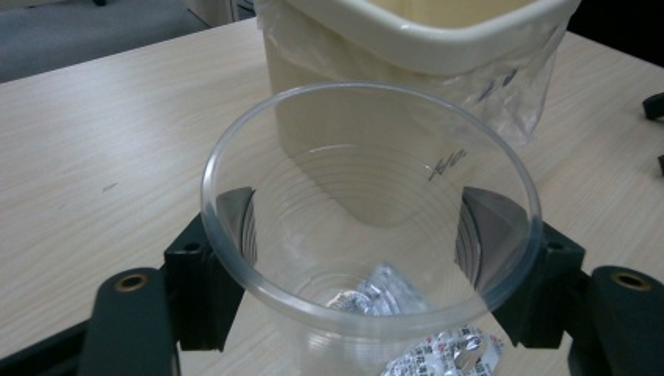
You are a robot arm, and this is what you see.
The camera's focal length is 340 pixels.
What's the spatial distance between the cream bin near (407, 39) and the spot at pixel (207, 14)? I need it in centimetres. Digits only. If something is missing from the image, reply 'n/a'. 197.4
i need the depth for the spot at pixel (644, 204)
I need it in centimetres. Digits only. 28.5
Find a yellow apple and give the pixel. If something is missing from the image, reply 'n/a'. n/a
